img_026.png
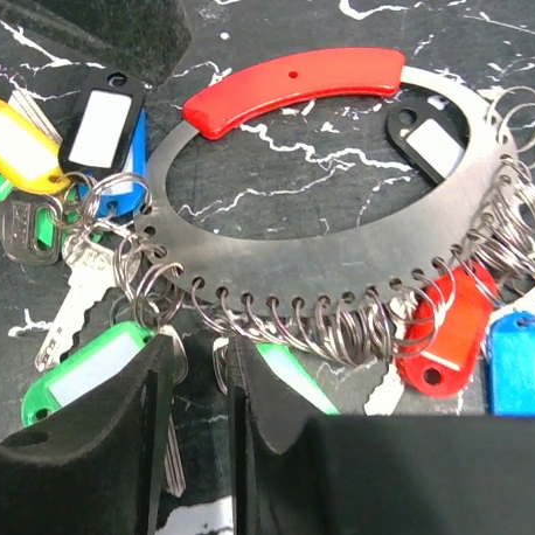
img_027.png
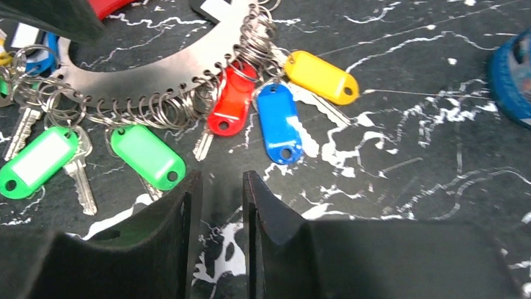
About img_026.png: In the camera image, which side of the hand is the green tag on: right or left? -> Left
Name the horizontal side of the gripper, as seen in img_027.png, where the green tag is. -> Left
